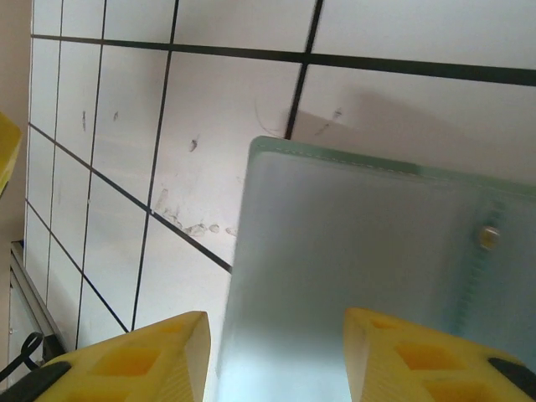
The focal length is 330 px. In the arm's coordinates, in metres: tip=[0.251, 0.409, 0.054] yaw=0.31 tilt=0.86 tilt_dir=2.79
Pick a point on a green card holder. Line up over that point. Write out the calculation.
Green card holder: pixel (360, 243)
Where the gripper would land: (330, 304)
Error right in the image ~ 0.011 m
Error up in the image ~ 0.022 m
Image right, in the arm's axes = (cos(yaw), sin(yaw)) = (cos(0.31), sin(0.31)) = (0.952, 0.305)
Image up, in the arm's axes = (-sin(yaw), cos(yaw)) = (-0.305, 0.952)
Move = error right * image right + error up * image up = 0.011 * (0.952, 0.305) + 0.022 * (-0.305, 0.952) = (0.004, 0.024) m
Target = tip + move = (0.251, 0.409) + (0.004, 0.024) = (0.255, 0.433) m
Length of the move = sqrt(0.004**2 + 0.024**2) = 0.024 m
Already lined up (within 0.02 m)? 0.024 >= 0.02, so no
